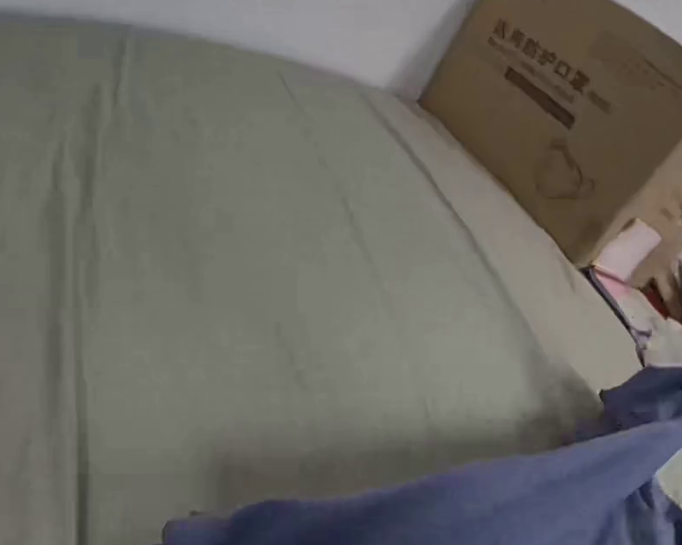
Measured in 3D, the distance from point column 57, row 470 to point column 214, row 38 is 92.4cm.
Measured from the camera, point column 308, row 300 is 39.9cm away.
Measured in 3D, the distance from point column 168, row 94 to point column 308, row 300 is 36.9cm.
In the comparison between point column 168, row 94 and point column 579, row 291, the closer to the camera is point column 168, row 94.
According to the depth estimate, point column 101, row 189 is 37.8cm from the camera.
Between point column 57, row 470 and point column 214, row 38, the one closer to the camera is point column 57, row 470.
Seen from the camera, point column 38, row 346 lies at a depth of 24.3cm.
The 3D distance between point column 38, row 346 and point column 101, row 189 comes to 17.9cm.
